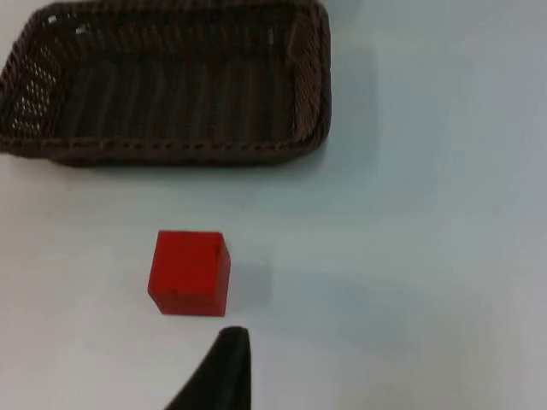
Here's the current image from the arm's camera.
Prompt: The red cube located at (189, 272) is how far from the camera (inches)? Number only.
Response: 14.3

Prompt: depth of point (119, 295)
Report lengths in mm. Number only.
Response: 413

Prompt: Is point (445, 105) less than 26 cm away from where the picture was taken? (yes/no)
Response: No.

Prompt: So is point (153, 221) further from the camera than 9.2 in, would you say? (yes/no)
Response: Yes.

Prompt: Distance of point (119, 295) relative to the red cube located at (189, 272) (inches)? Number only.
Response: 3.3

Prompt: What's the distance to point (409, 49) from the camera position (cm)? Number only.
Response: 54.5

